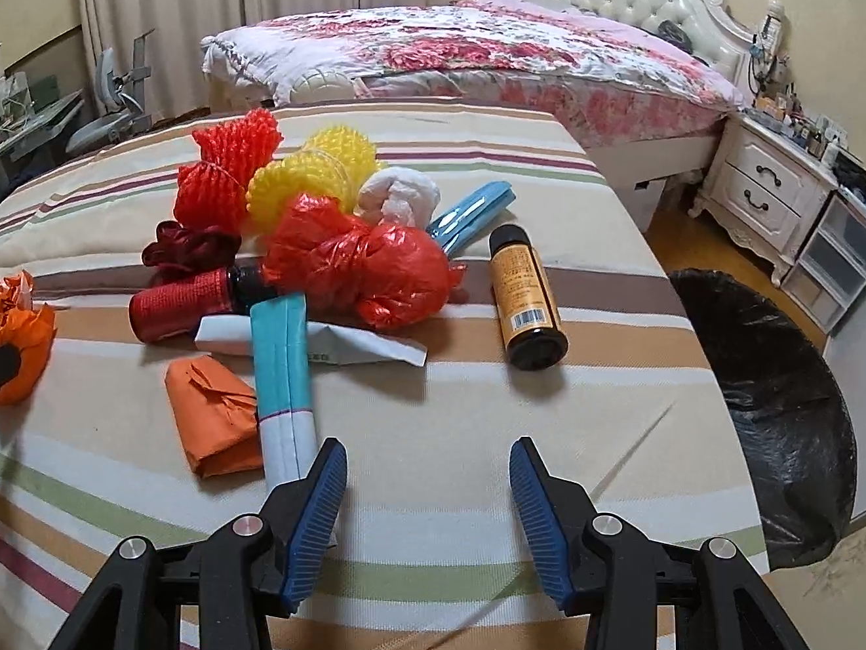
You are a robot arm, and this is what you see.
To pick up the red plastic bag seen at (389, 275), how wide is it across?
0.037 meters.
What's the real length of the red plastic bag seen at (389, 275), longest dimension?
0.074 meters.
